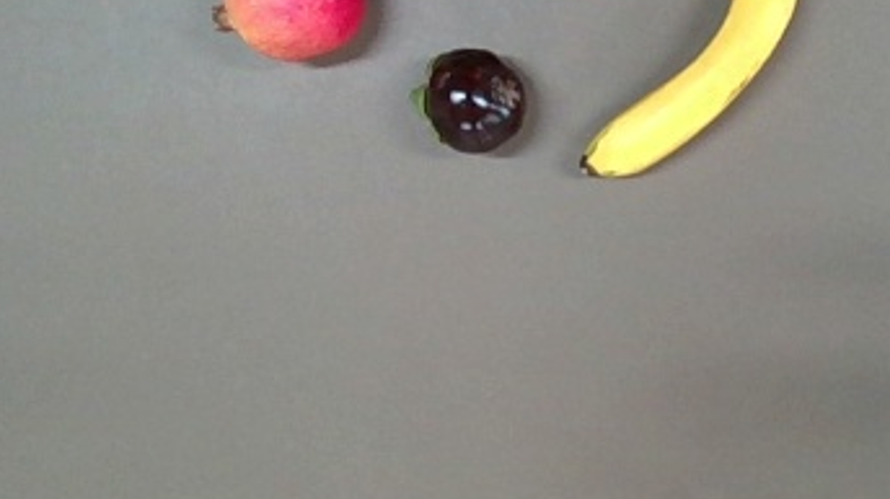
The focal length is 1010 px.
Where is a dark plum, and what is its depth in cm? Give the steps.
Location: (474, 99)
Edge pixels: (444, 54), (503, 142)
Size in pixels = √((503 - 444)² + (142 - 54)²) = 106 px
Actual size ≈ 6.1 cm
Depth = focal length · actual size / size in pixels = 1010 · 6.1 / 106 = 58.1 cm
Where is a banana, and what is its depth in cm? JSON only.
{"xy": [705, 86], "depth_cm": 57.4}
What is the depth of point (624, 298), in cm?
63.1
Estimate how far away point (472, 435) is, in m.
0.647
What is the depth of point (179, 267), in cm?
64.5
